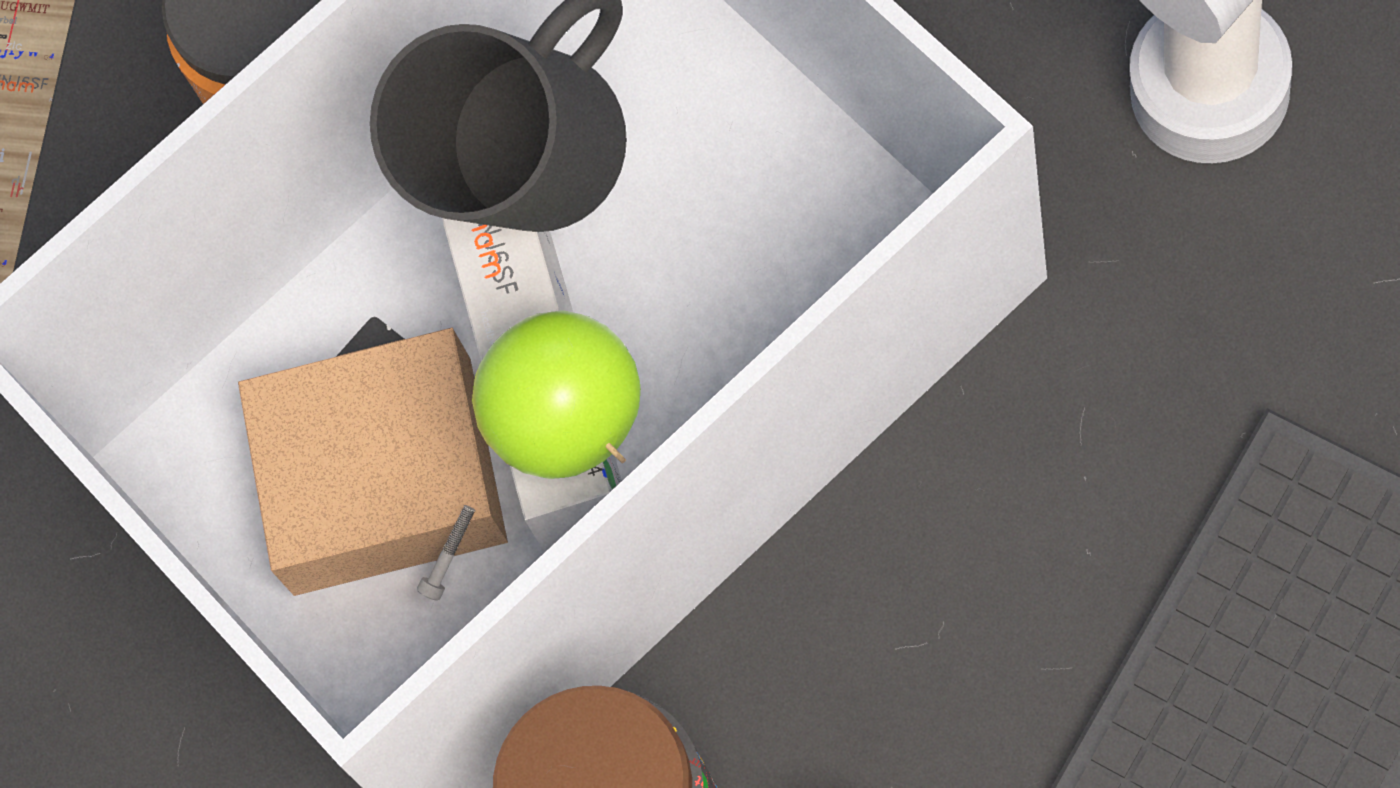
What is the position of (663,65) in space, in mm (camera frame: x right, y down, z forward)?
(-17, -156, 1554)

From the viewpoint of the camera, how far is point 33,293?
54.50 inches

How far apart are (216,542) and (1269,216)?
1.653ft

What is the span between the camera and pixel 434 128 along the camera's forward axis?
4.627 ft

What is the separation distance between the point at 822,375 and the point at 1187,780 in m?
0.234

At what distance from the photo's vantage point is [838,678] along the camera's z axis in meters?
1.446

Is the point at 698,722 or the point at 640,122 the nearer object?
the point at 698,722

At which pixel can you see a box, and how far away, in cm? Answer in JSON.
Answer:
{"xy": [369, 461], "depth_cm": 146.0}

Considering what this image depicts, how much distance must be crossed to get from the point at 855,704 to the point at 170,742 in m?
0.310

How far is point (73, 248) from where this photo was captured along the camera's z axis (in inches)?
54.40

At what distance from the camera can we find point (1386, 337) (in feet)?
4.804

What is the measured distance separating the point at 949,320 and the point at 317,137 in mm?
294

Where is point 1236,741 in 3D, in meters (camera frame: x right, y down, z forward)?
(0.229, 0.148, 1.399)

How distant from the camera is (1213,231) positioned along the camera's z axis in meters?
1.492

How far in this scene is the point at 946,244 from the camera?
4.473 feet

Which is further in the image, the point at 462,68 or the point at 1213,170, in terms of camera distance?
the point at 1213,170

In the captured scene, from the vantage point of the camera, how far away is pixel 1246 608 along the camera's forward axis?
4.640 feet

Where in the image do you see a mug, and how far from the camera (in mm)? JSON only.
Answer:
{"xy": [494, 123], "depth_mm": 1435}
